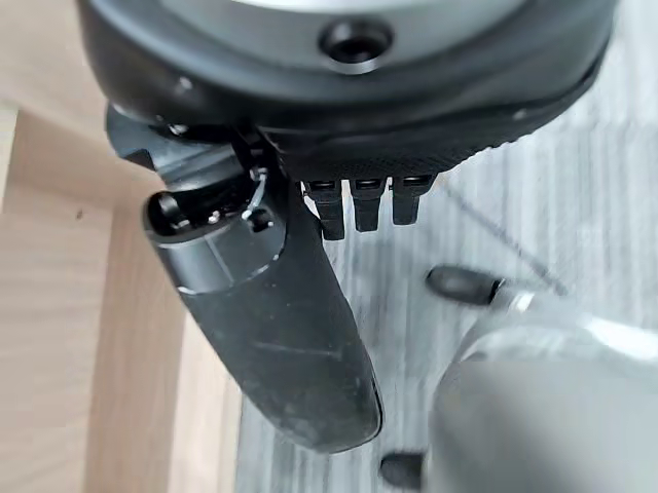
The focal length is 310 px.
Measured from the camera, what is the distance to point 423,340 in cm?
58.4

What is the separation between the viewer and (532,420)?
149 millimetres

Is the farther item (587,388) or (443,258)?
(443,258)

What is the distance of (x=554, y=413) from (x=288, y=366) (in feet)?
0.455

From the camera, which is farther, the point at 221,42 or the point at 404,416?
the point at 404,416

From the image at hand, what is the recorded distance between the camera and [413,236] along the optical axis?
60.7cm

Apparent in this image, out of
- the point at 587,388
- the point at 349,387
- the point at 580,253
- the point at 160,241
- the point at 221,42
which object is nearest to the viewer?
the point at 221,42

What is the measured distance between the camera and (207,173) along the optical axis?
65mm

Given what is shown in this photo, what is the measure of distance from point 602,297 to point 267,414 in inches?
25.18

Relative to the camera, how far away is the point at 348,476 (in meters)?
0.599

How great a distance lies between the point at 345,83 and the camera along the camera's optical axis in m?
0.049

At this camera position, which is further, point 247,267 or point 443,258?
point 443,258

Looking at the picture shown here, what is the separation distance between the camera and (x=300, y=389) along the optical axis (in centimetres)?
9.3

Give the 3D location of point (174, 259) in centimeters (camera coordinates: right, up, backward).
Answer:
(-3.3, -0.1, -6.8)

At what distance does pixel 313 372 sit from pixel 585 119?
27.98 inches

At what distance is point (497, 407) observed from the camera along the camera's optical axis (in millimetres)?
165

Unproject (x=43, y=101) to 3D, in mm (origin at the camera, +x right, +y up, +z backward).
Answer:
(-250, 137, -274)

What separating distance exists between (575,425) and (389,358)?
0.473 meters

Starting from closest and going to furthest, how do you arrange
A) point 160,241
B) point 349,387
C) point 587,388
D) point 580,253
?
point 160,241
point 349,387
point 587,388
point 580,253

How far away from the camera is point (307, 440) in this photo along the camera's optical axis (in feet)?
0.347

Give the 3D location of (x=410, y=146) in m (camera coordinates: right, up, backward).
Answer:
(0.017, 0.022, -0.063)

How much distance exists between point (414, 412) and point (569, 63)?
2.059ft
